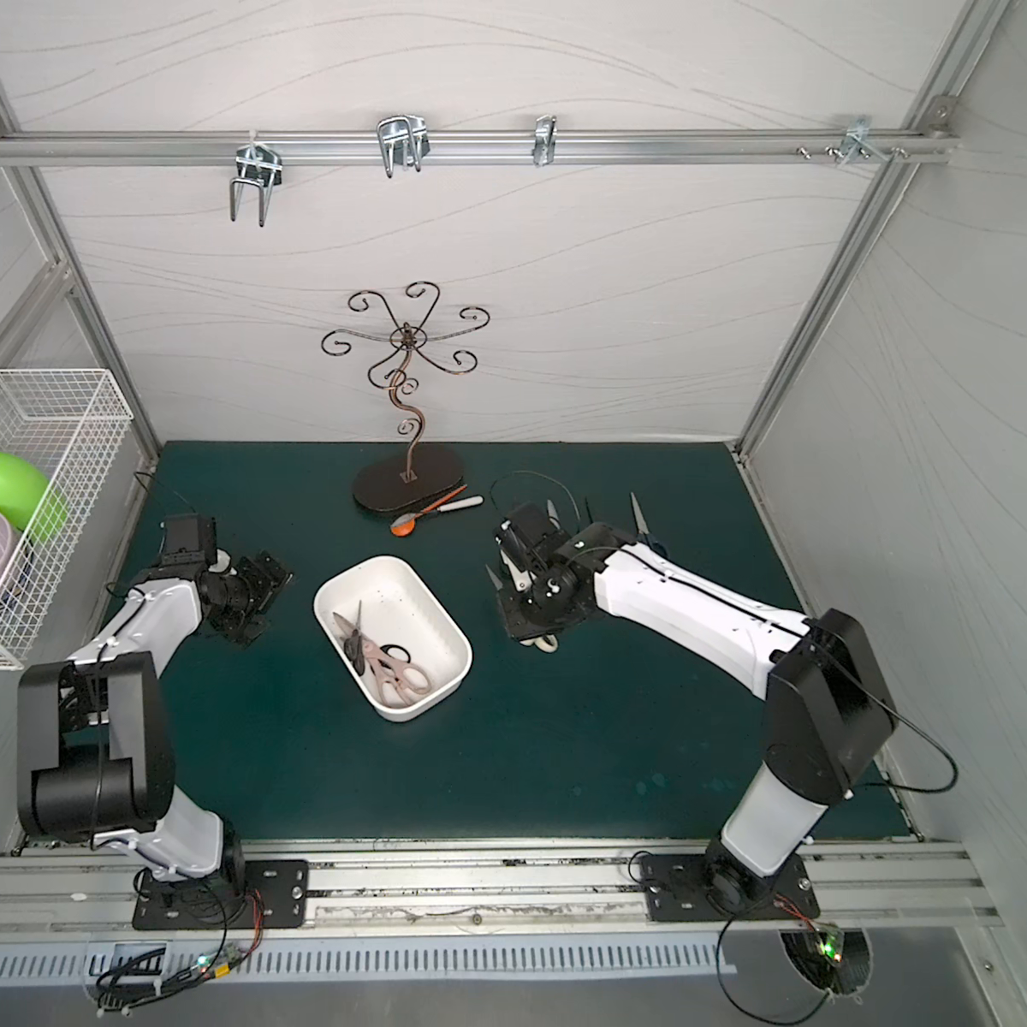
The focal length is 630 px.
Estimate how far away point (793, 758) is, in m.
0.485
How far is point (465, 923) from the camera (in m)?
0.744
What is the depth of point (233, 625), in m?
0.842
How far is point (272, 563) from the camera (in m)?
0.857
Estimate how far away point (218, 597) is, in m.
0.737
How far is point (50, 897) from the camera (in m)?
0.764
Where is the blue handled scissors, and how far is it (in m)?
(642, 525), 1.115 m
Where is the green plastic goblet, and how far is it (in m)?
(15, 487), 0.642 m
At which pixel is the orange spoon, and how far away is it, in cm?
(402, 525), 111.3 cm
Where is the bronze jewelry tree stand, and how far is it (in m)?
(417, 479), 1.165 m
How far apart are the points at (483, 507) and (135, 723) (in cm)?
76.7
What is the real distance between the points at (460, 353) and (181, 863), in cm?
69.1
